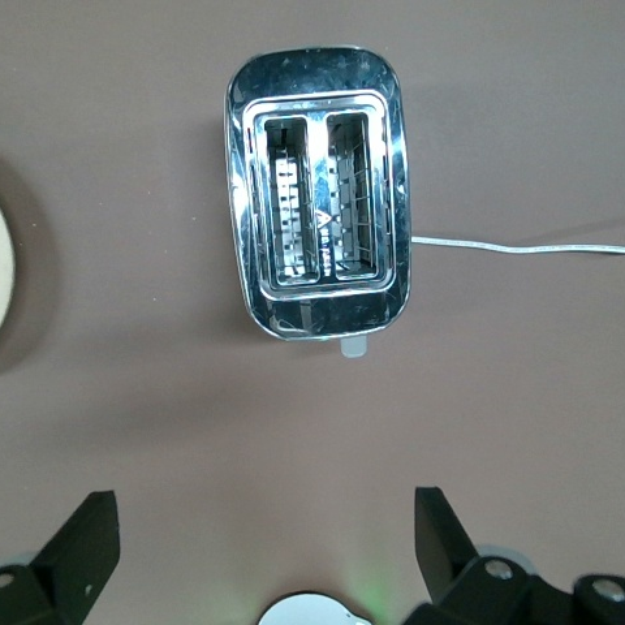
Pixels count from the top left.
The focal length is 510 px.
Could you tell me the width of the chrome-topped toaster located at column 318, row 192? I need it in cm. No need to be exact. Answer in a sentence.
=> The breadth of the chrome-topped toaster located at column 318, row 192 is about 15 cm.
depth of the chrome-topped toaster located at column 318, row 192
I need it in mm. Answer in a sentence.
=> The chrome-topped toaster located at column 318, row 192 lies at roughly 433 mm from the camera.
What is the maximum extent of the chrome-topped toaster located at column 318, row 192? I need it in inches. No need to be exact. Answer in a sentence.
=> The actual length of the chrome-topped toaster located at column 318, row 192 is close to 10 in.
